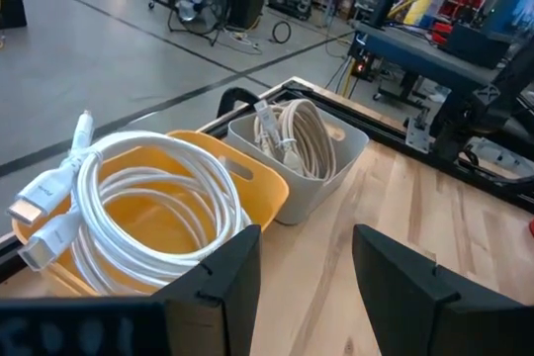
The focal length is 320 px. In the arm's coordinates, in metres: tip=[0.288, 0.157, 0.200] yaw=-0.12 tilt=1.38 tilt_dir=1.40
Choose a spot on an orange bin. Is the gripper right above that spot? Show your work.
Orange bin: pixel (148, 222)
Where the gripper would land: below the picture
Gap right in the picture ≈ -0.114 m
Gap up in the picture ≈ 0.192 m
Picture right, in the arm's axes = (cos(yaw), sin(yaw)) = (cos(-0.12), sin(-0.12)) = (0.993, -0.120)
Picture up, in the arm's axes = (-sin(yaw), cos(yaw)) = (0.120, 0.993)
Move = gap right × picture right + gap up × picture up = -0.114 × (0.993, -0.120) + 0.192 × (0.120, 0.993) = (-0.090, 0.204) m
Target = tip + move = (0.288, 0.157) + (-0.090, 0.204) = (0.198, 0.361) m
Length of the move = √((-0.090)² + 0.204²) = 0.223 m
Lined up (within 0.02 m)? 0.223 ≥ 0.02, so no
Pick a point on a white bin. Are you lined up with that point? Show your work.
White bin: pixel (311, 189)
Where the gripper would land: below the picture
Gap right in the picture ≈ 0.058 m
Gap up in the picture ≈ 0.238 m
Picture right, in the arm's axes = (cos(yaw), sin(yaw)) = (cos(-0.12), sin(-0.12)) = (0.993, -0.120)
Picture up, in the arm's axes = (-sin(yaw), cos(yaw)) = (0.120, 0.993)
Move = gap right × picture right + gap up × picture up = 0.058 × (0.993, -0.120) + 0.238 × (0.120, 0.993) = (0.086, 0.229) m
Target = tip + move = (0.288, 0.157) + (0.086, 0.229) = (0.374, 0.386) m
Length of the move = √(0.086² + 0.229²) = 0.245 m
Lined up (within 0.02 m)? 0.245 ≥ 0.02, so no
